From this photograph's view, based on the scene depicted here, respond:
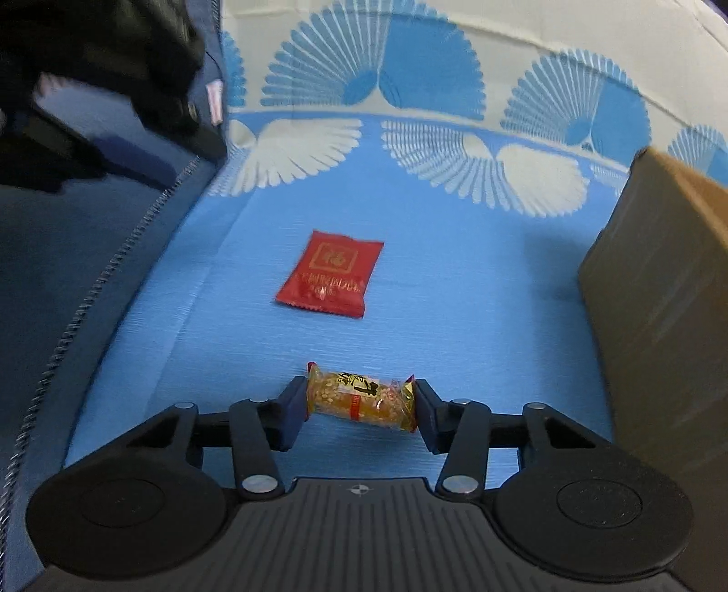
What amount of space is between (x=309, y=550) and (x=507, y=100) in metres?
0.46

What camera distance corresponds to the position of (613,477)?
48 millimetres

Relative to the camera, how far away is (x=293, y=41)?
314 millimetres

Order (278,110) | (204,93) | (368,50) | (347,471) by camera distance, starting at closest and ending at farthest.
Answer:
(347,471) < (204,93) < (368,50) < (278,110)

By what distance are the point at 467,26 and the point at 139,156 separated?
38.7cm

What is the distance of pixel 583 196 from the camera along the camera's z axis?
0.33 metres

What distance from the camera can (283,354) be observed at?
198mm

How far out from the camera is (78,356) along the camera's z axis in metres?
0.17

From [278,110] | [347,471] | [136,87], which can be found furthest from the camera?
[278,110]

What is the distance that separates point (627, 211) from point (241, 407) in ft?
0.83

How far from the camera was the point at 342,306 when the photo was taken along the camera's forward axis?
0.21 m

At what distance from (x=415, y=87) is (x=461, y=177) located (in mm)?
133

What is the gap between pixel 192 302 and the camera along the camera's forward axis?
0.22 m

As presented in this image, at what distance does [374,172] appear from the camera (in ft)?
1.12

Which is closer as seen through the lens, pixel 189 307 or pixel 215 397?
pixel 215 397

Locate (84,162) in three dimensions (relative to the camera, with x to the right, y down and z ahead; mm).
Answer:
(-131, -68, 110)

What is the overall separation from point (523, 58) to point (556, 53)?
5.3 cm

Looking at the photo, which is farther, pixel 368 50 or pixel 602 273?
pixel 368 50

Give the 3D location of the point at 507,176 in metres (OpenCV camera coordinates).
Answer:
(0.168, -0.148, 0.346)

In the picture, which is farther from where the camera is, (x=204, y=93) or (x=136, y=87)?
(x=204, y=93)

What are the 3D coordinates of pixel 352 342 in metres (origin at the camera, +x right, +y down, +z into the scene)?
(-0.005, 0.022, 0.205)

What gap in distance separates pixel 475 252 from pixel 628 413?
170mm

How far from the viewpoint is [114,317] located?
0.684ft
